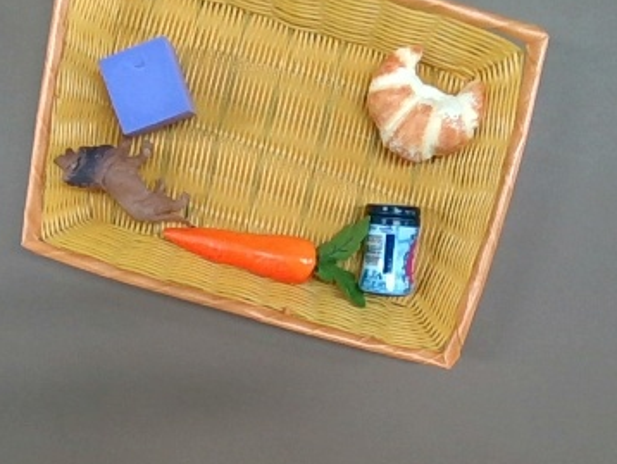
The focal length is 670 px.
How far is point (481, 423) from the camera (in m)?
0.647
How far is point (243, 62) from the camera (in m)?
0.598
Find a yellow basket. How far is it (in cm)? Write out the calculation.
Pixel: (281, 38)
Endpoints: (44, 76), (507, 202)
Apparent size = sqrt((507 - 44)^2 + (202 - 76)^2) = 480 px
Actual size: about 39.5 cm
Distance from the camera = focal length * actual size / apparent size = 670 * 39.5 / 480 = 55.1 cm
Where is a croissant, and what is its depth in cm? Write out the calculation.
Pixel: (423, 121)
Endpoints: (371, 81), (471, 135)
Apparent size = sqrt((471 - 371)^2 + (135 - 81)^2) = 114 px
Actual size: about 9.6 cm
Distance from the camera = focal length * actual size / apparent size = 670 * 9.6 / 114 = 56.4 cm
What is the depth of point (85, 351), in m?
0.643
